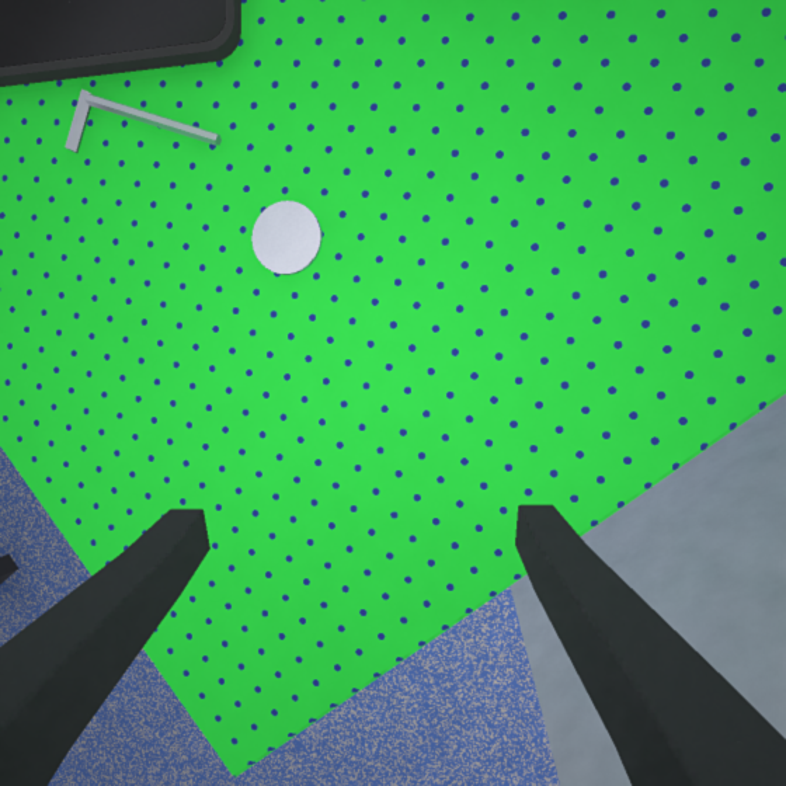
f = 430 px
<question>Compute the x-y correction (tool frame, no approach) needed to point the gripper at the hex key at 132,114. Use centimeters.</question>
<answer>Left by 8.6 cm, up by 11.8 cm</answer>
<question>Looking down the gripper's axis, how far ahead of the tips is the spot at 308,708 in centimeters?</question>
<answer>1.6 cm</answer>
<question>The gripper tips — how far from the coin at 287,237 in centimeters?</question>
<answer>10.1 cm</answer>
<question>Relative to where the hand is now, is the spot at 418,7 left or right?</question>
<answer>Right</answer>
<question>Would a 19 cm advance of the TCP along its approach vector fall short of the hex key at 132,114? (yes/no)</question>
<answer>No</answer>
